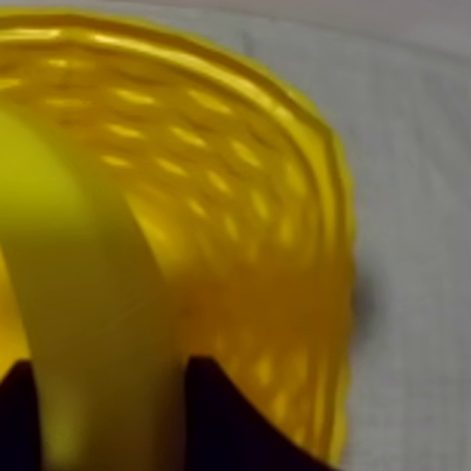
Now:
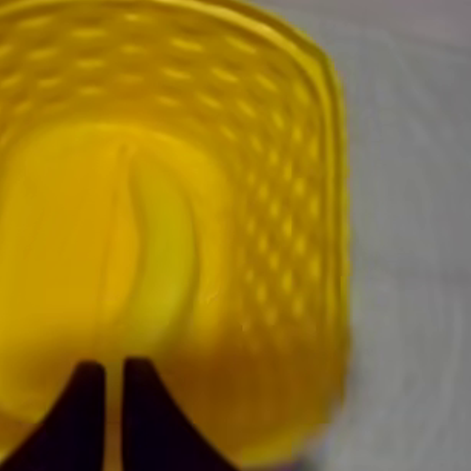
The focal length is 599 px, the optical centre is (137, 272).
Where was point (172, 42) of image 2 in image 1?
[116, 92]
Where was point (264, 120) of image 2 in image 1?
[243, 200]
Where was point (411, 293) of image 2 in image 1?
[421, 401]
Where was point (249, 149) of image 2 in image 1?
[222, 233]
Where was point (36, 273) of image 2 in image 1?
out of view
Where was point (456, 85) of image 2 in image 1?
out of view
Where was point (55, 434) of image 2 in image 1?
on the gripper
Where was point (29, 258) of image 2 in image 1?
out of view
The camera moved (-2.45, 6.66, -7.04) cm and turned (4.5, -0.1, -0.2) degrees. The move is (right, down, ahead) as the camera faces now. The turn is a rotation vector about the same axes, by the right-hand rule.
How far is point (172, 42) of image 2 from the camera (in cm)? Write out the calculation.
In image 1: (116, 92)
Lens distortion: too large to triangulate
Estimated depth ≈ 28.0 cm
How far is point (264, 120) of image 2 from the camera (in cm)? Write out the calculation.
In image 1: (243, 200)
Lens distortion: too large to triangulate
Estimated depth ≈ 28.4 cm
